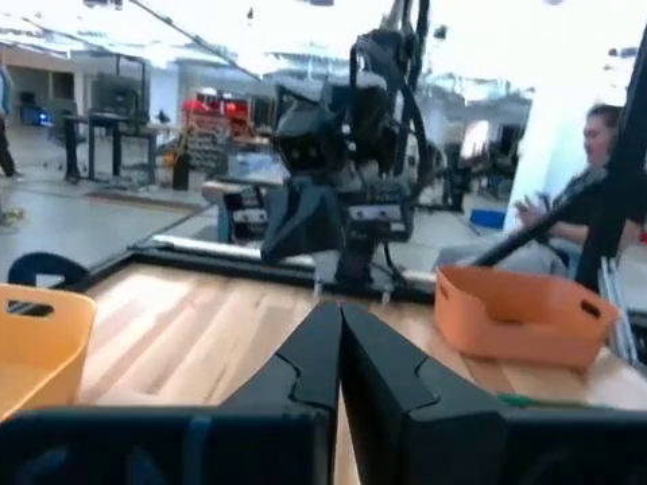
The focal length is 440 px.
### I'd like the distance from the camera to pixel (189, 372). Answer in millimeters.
422

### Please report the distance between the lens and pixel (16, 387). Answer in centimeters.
35.6

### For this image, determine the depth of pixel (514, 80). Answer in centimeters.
391.1

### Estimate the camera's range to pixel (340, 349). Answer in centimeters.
8.0

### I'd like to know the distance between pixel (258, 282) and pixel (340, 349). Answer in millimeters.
625

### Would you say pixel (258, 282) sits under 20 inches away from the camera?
no

